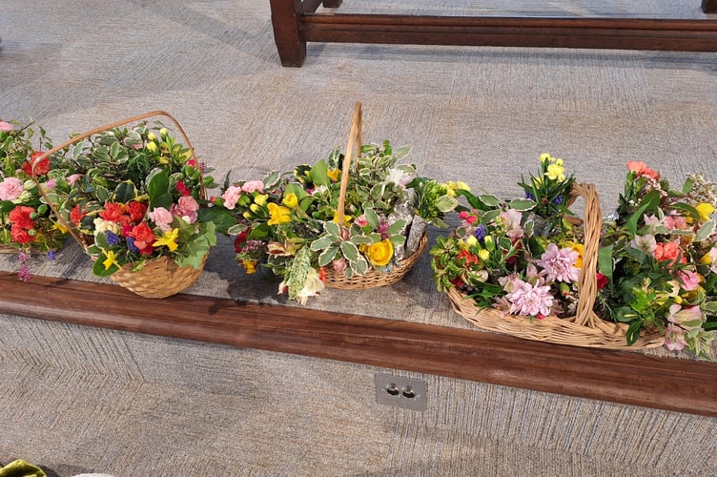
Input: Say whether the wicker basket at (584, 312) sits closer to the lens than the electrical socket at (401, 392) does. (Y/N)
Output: Y
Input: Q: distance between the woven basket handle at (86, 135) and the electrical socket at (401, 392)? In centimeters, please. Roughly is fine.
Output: around 74 cm
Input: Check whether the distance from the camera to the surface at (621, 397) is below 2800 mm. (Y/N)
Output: Y
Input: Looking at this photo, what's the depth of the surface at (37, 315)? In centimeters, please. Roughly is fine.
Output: around 172 cm
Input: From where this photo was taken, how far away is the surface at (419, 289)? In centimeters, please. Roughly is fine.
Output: around 167 cm
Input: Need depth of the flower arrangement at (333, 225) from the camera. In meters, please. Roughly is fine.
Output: around 1.49 m
